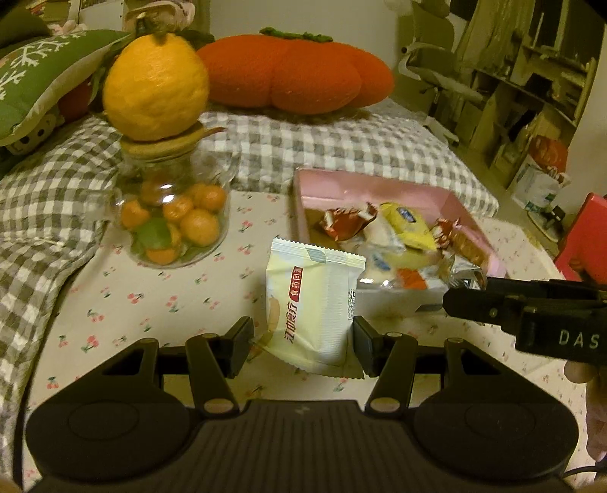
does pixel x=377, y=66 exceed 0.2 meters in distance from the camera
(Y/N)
Y
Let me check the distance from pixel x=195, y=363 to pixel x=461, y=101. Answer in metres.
roughly 2.611 meters
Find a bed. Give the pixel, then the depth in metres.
x=152, y=303, 0.235 meters
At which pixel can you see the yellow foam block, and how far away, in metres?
not in view
